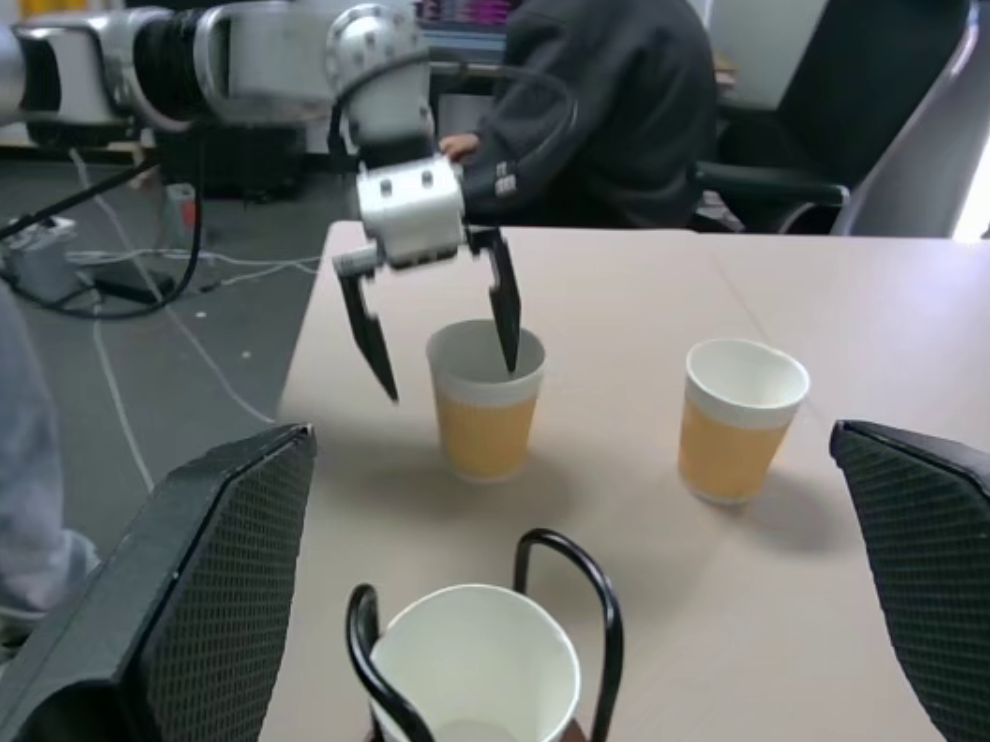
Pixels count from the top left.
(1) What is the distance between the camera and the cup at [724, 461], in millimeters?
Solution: Approximately 450 millimeters.
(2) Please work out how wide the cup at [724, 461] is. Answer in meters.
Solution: 0.060 meters
